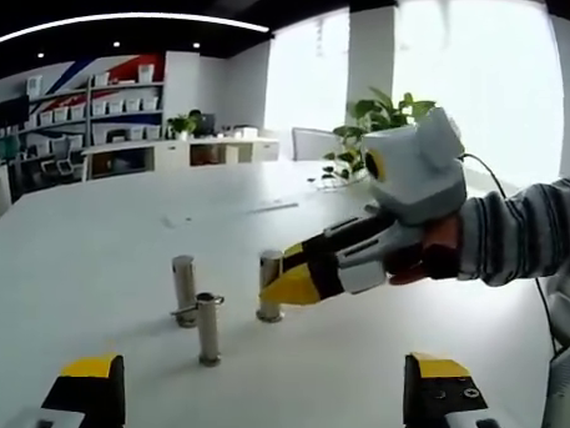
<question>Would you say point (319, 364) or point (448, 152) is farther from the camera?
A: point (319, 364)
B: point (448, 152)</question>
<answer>A</answer>
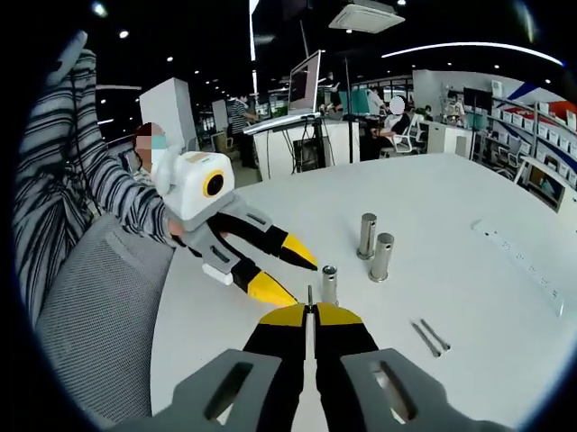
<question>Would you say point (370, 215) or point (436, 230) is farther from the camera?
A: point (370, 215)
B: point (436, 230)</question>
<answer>B</answer>
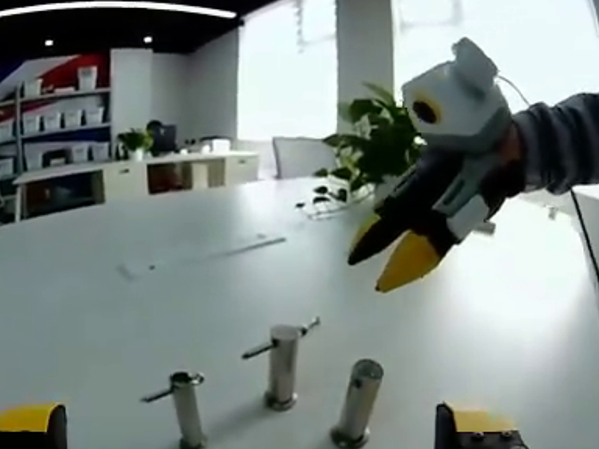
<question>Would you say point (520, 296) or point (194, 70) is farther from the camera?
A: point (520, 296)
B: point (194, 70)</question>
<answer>B</answer>
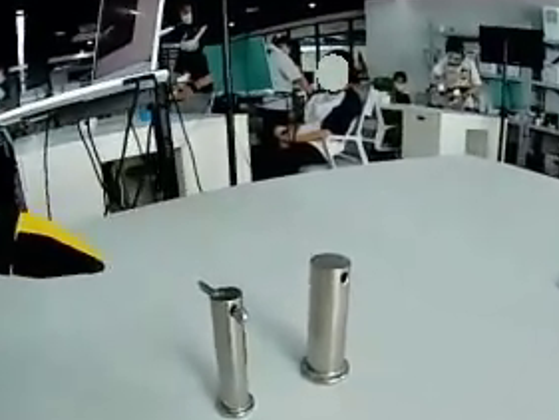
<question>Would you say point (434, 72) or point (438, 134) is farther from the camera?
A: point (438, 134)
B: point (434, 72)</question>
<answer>B</answer>
